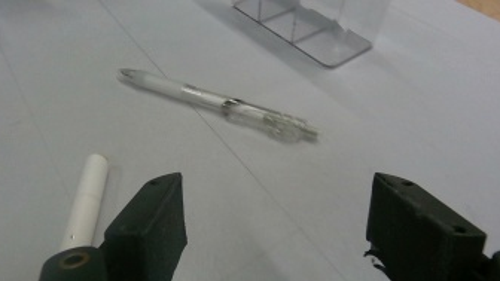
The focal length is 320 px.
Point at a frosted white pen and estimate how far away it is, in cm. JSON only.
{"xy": [289, 128], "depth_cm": 20.5}
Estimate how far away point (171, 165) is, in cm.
19.1
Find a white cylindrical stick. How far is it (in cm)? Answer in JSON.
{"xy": [85, 210], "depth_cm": 15.9}
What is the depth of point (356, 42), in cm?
27.2
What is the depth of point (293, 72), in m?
0.248
